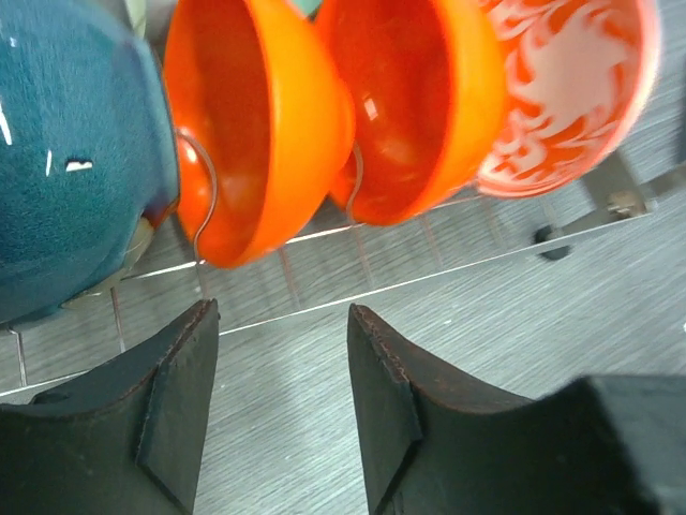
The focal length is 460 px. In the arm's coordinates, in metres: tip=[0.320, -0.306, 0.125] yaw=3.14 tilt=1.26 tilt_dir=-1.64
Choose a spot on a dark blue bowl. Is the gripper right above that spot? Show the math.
Dark blue bowl: pixel (13, 85)
Spot straight below the gripper: (243, 366)
Error right in the picture ≈ -0.073 m
Error up in the picture ≈ 0.039 m
Picture right, in the arm's axes = (cos(yaw), sin(yaw)) = (cos(3.14), sin(3.14)) = (-1.000, 0.002)
Picture up, in the arm's axes = (-sin(yaw), cos(yaw)) = (-0.002, -1.000)
Move = error right × picture right + error up × picture up = -0.073 × (-1.000, 0.002) + 0.039 × (-0.002, -1.000) = (0.073, -0.039) m
Goal = tip + move = (0.320, -0.306) + (0.073, -0.039) = (0.393, -0.345) m
Length of the move = √(0.073² + (-0.039)²) = 0.083 m
Lined up (within 0.02 m)? 0.083 ≥ 0.02, so no
